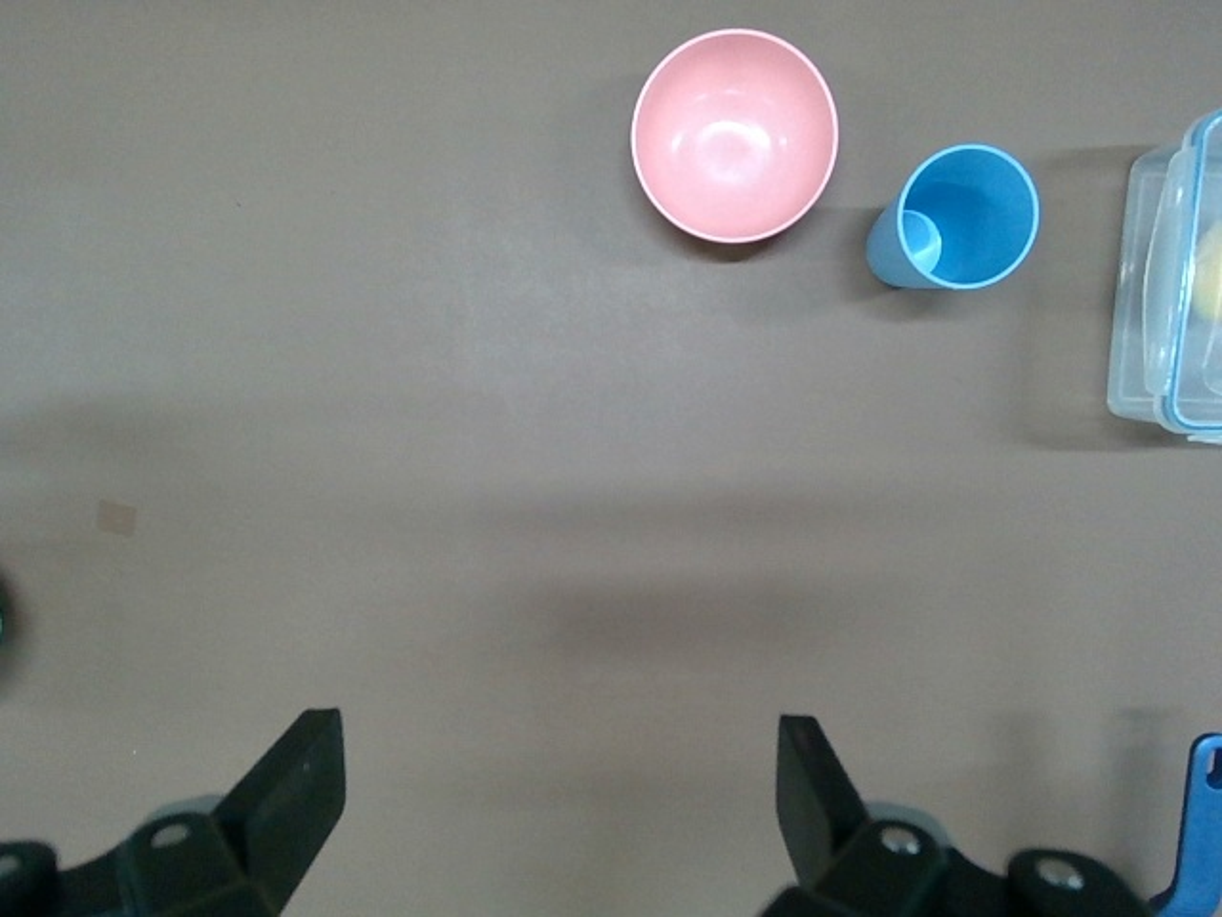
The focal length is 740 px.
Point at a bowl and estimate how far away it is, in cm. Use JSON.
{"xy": [736, 128], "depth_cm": 52.1}
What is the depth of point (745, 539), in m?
0.565
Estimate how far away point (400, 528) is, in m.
0.570
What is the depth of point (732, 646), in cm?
57.4
